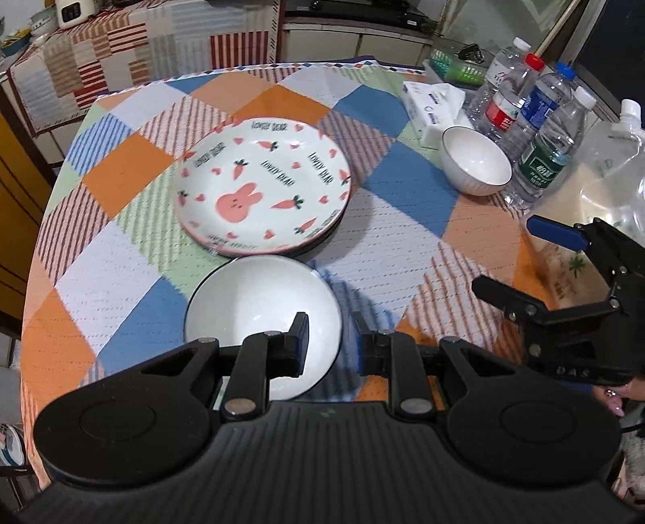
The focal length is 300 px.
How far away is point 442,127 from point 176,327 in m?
0.445

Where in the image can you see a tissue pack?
(431, 107)

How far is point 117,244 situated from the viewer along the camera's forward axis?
11.97 inches

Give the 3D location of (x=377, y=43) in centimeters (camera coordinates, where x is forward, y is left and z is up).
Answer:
(114.7, -23.6, 95.5)

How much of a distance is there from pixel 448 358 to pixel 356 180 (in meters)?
0.336

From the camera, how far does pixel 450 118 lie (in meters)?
0.415

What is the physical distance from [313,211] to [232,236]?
9.1cm

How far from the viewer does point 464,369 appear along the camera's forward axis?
73 mm

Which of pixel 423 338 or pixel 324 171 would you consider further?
pixel 324 171

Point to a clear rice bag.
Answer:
(597, 181)

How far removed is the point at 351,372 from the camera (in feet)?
0.902

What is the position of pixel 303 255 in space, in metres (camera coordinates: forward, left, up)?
(0.330, 0.025, -0.007)

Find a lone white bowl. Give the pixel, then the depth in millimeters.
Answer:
[476,161], 411 millimeters

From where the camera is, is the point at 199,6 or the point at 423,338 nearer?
the point at 423,338

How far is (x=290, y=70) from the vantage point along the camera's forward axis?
1.714ft

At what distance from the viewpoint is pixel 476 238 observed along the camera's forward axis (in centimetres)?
37.4

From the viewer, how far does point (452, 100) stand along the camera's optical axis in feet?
1.363

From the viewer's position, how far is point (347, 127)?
0.448 m

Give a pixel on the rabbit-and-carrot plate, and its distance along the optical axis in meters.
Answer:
(264, 202), 0.327 meters

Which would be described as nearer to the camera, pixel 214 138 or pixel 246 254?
pixel 246 254

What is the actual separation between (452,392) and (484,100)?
0.554 meters
